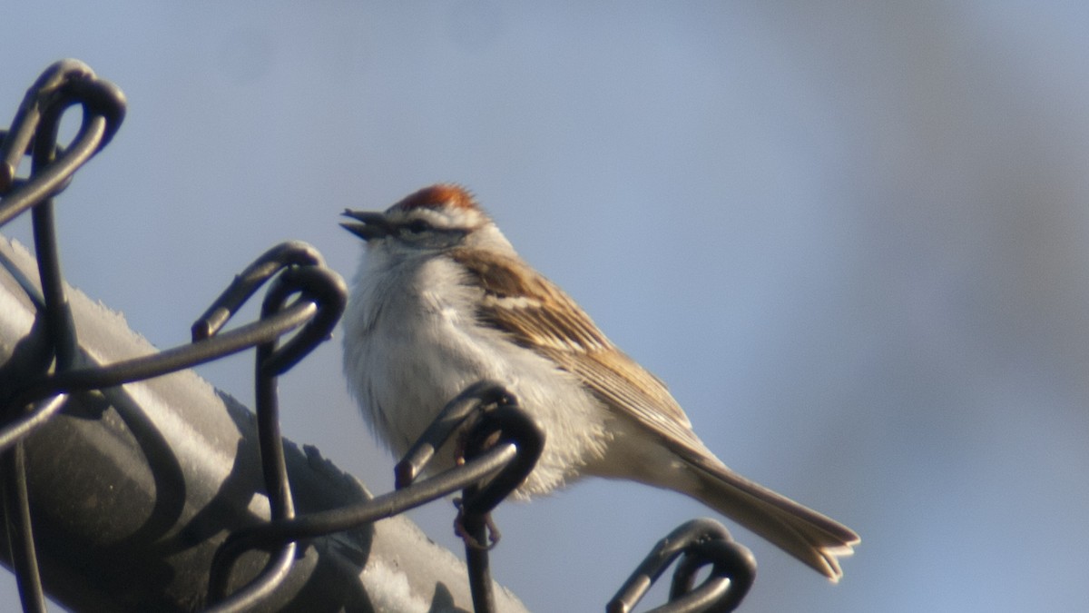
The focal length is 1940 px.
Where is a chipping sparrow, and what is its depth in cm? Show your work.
Pixel: (543, 359)
Opposite edges: (342, 223), (838, 564)
Span in pixels = sqrt((838 - 342)^2 + (564 - 223)^2) = 602 px
Actual span ≈ 12.7 cm
Distance = focal length * actual span / span in pixels = 1940 * 12.7 / 602 = 40.9 cm
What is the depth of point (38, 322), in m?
0.209
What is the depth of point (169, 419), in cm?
21.7
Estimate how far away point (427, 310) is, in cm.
39.1
